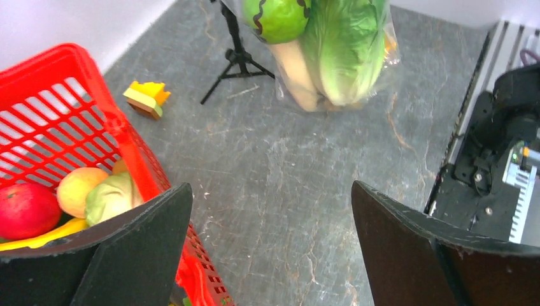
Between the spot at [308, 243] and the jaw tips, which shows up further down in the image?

The spot at [308, 243].

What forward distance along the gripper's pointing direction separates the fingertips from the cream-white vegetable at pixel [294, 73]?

9.9 in.

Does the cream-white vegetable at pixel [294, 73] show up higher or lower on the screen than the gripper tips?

Higher.

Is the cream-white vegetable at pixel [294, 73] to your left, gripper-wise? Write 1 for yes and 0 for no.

0

